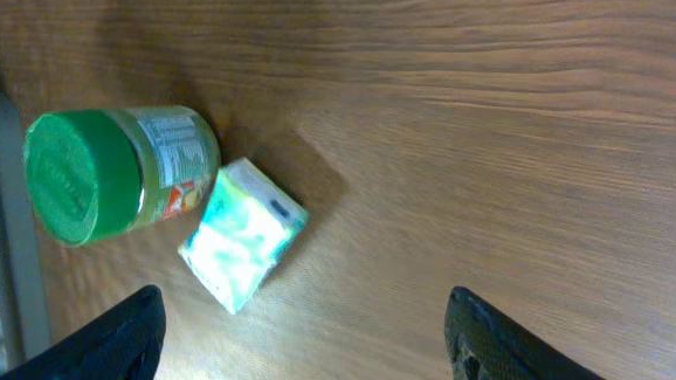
Input: For alignment with the green lid, what lateral step should the arm take in cm? Count right as positive.
Output: -10.1
Input: What is the distance that the fingertips are from the jar in cm?
Output: 12.2
Input: If I want the jaws centered on the green lid vertically in the wrist view, how far up or down do I go in cm? Positive means down.
Output: -0.5
Input: Determine whether the teal packet is positioned to the right of the gripper in the frame.
Output: No
Input: Teleop check — nudging the hand 10cm forward, would it still be short of the green lid?
Output: No
